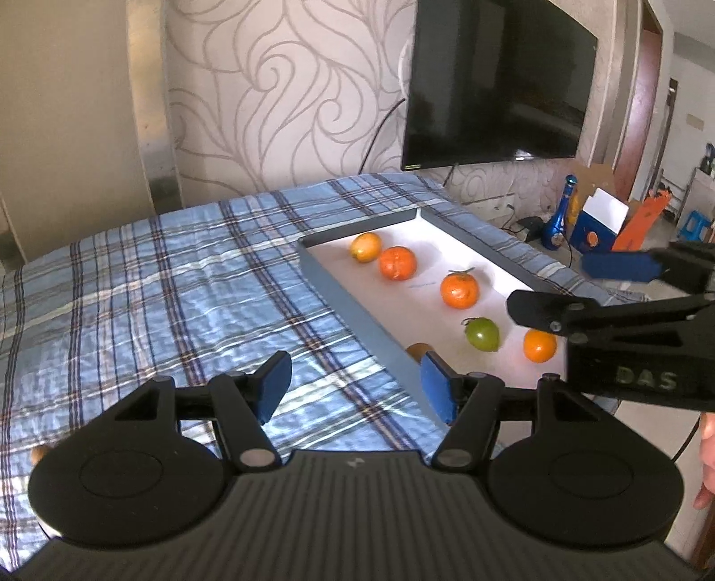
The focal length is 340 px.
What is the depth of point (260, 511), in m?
0.045
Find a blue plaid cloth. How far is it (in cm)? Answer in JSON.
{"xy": [190, 295], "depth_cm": 32.1}
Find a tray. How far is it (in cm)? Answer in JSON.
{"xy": [391, 315], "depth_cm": 30.9}
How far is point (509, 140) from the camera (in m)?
0.822
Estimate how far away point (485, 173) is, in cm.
96.1
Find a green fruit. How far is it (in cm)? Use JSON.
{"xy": [480, 331], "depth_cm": 26.3}
